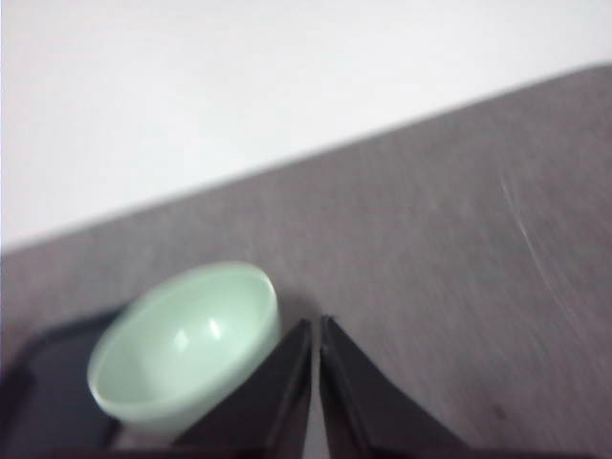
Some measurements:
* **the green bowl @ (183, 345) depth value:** 14.3 in
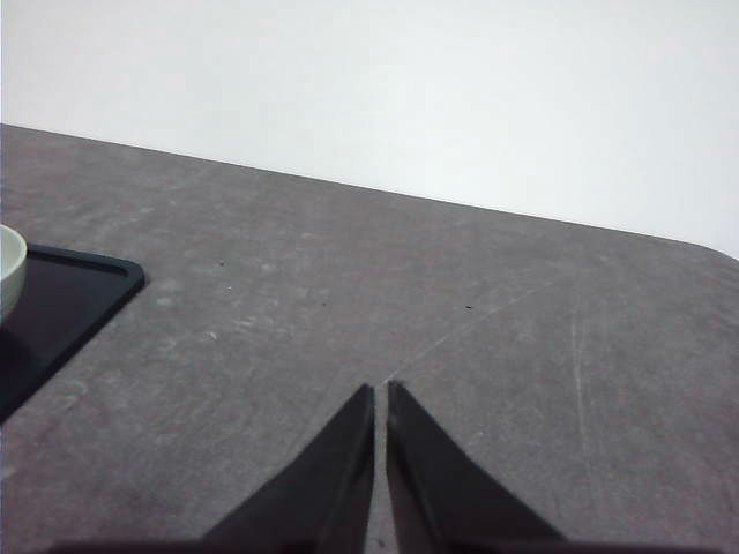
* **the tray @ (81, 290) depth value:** 15.7 in
